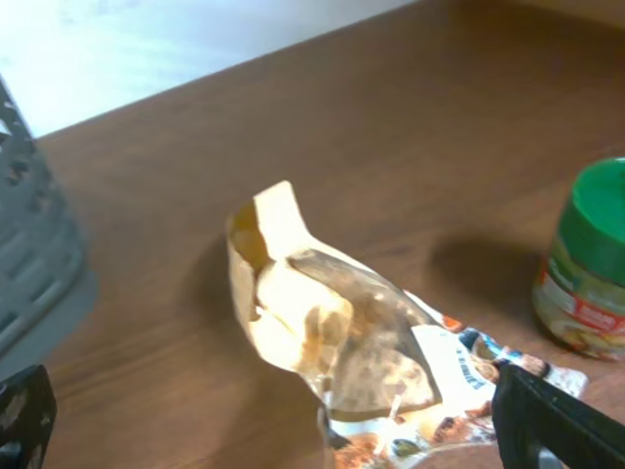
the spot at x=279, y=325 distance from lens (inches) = 8.9
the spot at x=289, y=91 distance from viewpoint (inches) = 20.0
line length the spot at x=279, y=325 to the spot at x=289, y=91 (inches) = 14.1
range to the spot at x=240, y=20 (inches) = 21.9
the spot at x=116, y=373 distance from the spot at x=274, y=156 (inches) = 9.5
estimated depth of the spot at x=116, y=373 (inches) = 10.4
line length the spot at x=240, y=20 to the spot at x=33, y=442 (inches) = 22.9
